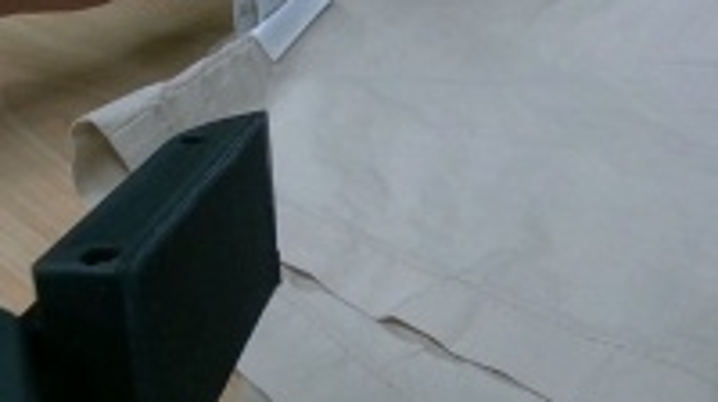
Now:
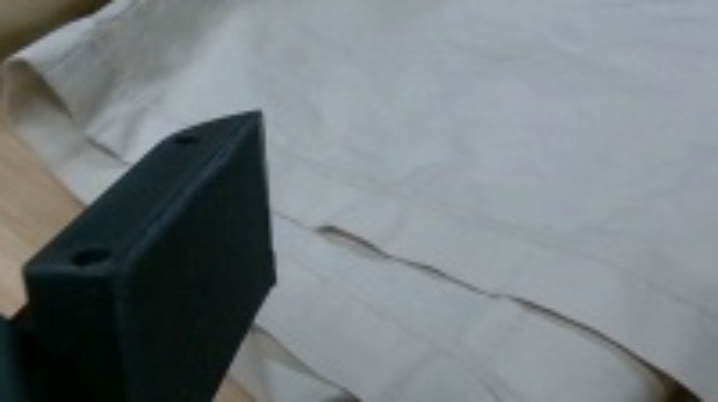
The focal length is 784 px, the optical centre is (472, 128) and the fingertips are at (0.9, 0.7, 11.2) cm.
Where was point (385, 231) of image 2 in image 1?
[453, 327]
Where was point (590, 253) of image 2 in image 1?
[677, 361]
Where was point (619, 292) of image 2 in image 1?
out of view
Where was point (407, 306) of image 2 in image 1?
out of view
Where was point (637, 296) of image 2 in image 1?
out of view
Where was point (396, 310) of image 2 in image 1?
out of view
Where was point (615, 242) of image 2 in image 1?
[705, 348]
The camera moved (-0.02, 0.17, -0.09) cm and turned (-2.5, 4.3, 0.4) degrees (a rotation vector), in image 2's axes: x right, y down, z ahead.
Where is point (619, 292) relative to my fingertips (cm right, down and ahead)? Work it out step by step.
Match in image 1: out of view, so can't triangulate
Depth: about 13.8 cm
Right of the camera = (x - centre x) * depth / focal length = (619 - 472) * 13.8 / 784 = 2.6 cm
Down from the camera = (y - centre y) * depth / focal length = (292 - 128) * 13.8 / 784 = 2.9 cm
Offset = (right, down, depth) - fingertips = (2.6, 2.9, 13.8) - (0.9, 0.7, 11.2) = (1.7, 2.2, 2.6) cm
Would closing now pinch that exact spot? no
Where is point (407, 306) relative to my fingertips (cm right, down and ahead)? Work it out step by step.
Match in image 1: out of view, so can't triangulate
Depth: about 13.9 cm
Right of the camera = (x - centre x) * depth / focal length = (407 - 472) * 13.9 / 784 = -1.2 cm
Down from the camera = (y - centre y) * depth / focal length = (306 - 128) * 13.9 / 784 = 3.2 cm
Offset = (right, down, depth) - fingertips = (-1.2, 3.2, 13.9) - (0.9, 0.7, 11.2) = (-2.1, 2.5, 2.7) cm
Would closing now pinch that exact spot? no
